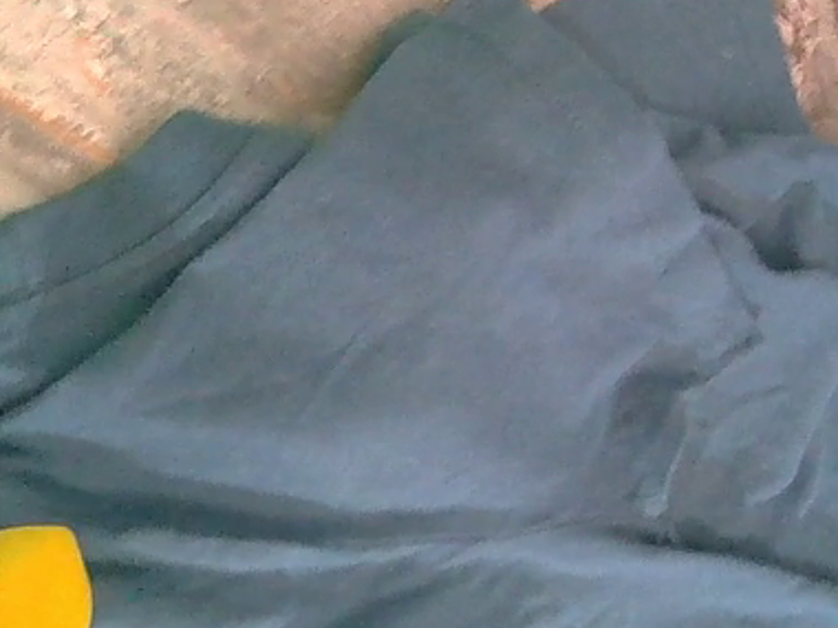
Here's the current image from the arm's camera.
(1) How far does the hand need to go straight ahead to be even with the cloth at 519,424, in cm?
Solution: around 15.2 cm
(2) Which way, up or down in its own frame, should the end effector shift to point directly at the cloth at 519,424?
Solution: down
